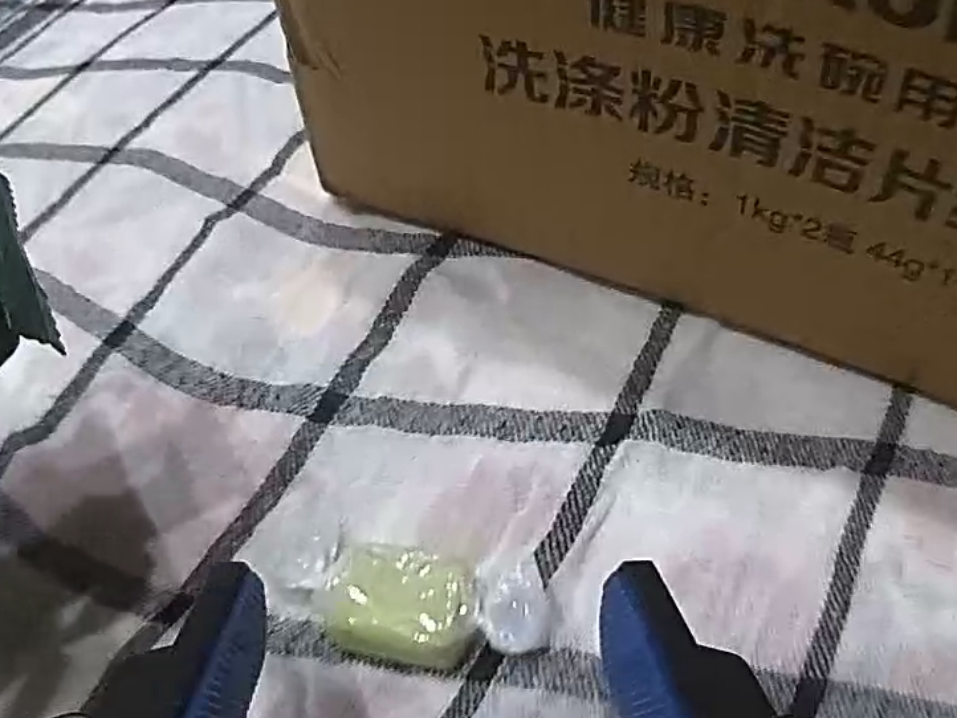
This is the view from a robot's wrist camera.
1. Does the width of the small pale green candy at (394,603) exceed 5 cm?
no
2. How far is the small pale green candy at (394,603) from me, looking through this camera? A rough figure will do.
13 cm
